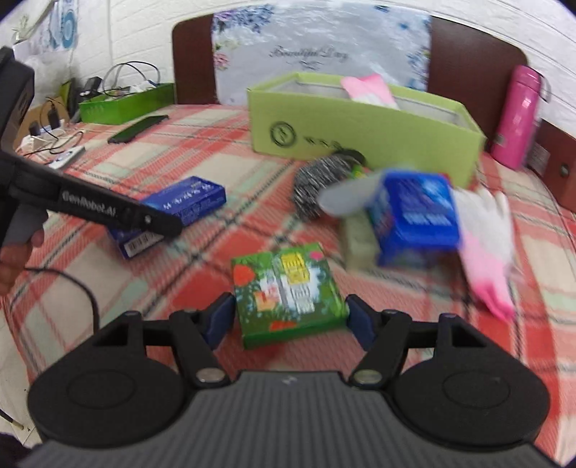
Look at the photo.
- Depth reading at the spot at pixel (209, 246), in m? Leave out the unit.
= 0.208
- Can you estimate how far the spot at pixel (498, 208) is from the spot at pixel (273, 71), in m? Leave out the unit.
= 0.511
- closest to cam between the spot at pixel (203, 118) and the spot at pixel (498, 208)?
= spot at pixel (498, 208)
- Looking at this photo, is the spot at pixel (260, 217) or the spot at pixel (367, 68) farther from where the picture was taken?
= spot at pixel (367, 68)
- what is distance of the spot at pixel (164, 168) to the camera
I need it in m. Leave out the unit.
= 0.329
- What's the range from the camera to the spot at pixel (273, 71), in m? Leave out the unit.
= 0.514
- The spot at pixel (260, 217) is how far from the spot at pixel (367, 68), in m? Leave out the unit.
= 0.402
